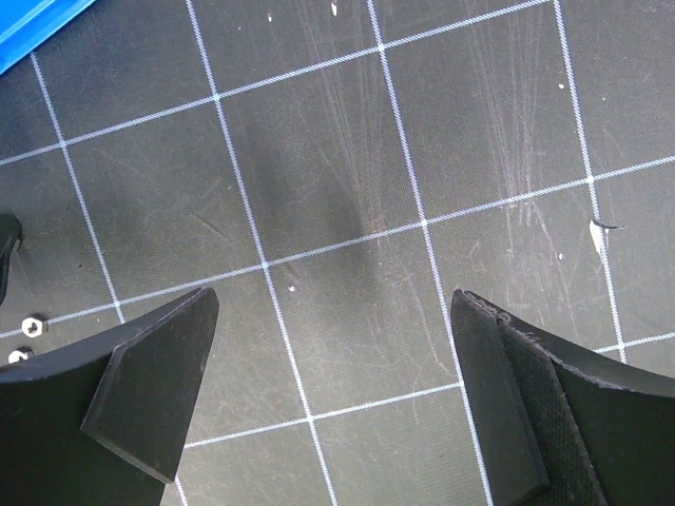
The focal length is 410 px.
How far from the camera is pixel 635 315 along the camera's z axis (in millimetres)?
259

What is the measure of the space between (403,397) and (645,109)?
231 mm

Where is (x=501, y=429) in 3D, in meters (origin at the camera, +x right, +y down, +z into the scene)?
(0.041, 0.045, 0.105)

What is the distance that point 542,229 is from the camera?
0.254 meters

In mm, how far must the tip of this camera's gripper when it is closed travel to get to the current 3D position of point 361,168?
128

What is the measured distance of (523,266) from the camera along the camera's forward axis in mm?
258

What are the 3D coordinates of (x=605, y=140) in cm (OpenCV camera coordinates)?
(16.0, -6.7, 24.6)

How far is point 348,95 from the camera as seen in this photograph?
0.819ft

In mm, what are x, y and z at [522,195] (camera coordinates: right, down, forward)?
(113, -35, 252)

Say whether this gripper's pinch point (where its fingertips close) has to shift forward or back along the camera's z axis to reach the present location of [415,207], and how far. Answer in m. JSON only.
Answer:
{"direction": "forward", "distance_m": 0.107}

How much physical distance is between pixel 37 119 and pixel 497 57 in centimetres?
28.8

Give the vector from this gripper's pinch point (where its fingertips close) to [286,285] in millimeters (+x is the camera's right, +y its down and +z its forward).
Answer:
(-31, 3, 117)

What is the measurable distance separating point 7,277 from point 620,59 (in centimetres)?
41.1

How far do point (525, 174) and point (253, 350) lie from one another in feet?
0.675

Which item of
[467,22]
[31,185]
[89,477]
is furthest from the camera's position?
[31,185]

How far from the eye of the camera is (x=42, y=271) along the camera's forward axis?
273mm

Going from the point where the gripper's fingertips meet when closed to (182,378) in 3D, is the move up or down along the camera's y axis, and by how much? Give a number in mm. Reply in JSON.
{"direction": "down", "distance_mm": 19}

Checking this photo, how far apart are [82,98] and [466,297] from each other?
262 mm

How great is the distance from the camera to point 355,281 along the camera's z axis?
0.264 m

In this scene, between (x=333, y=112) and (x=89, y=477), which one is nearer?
(x=89, y=477)

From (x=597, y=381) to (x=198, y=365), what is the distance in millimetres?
110

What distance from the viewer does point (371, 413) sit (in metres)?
0.276

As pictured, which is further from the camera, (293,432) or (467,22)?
(293,432)

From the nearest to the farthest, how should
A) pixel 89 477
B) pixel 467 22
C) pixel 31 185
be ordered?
pixel 89 477 → pixel 467 22 → pixel 31 185

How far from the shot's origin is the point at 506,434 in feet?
0.331

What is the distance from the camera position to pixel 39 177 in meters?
0.265

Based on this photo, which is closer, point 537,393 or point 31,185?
point 537,393
